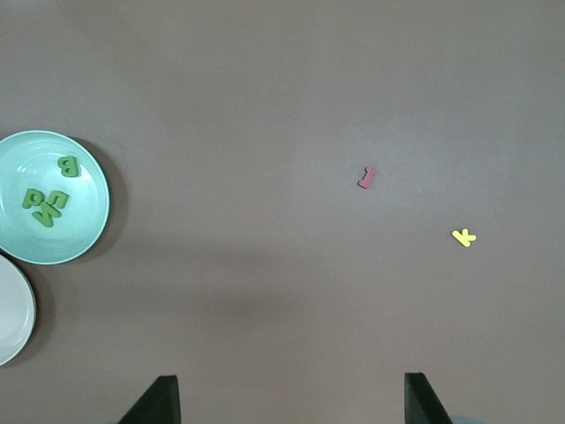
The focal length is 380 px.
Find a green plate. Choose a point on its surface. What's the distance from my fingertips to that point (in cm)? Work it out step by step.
Where the fingertips would meet: pixel (293, 378), depth ≈ 16.4 cm
Green plate: pixel (53, 185), depth ≈ 58.1 cm
Forward = object depth - fingertip depth = 58.1 - 16.4 = 41.7 cm
Right of the fingertips ≈ -39.5 cm
Down from the fingertips ≈ -14.2 cm
Straight-line distance = √(forward² + right² + down²) = √(41.7² + (-39.5)² + (-14.2)²) = 59.2 cm
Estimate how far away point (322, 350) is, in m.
0.61
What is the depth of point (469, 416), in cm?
62.6
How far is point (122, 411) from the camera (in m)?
0.62
